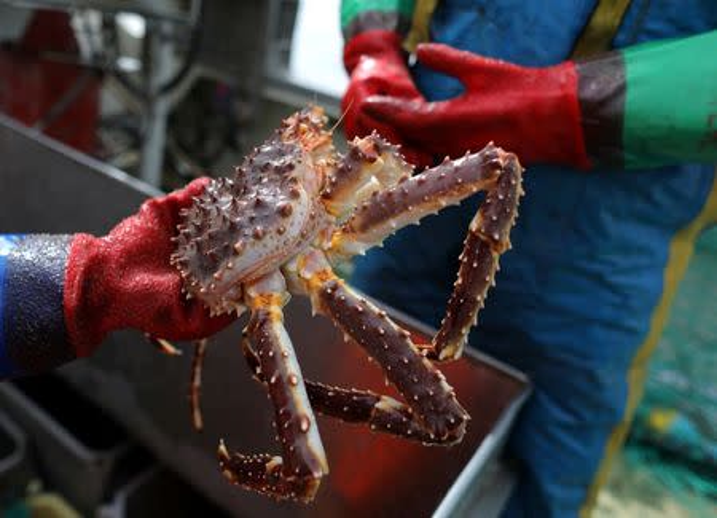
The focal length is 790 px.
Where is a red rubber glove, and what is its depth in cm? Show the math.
Position in the image: (493, 110)
Endpoints: (367, 99), (579, 118)
Apparent size = √((579 - 367)² + (118 - 99)²) = 213 px
True size ≈ 20.0 cm
Distance = focal length × true size / apparent size = 790 × 20.0 / 213 = 74.2 cm
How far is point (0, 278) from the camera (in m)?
0.680
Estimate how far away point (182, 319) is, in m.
0.688
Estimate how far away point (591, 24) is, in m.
0.784
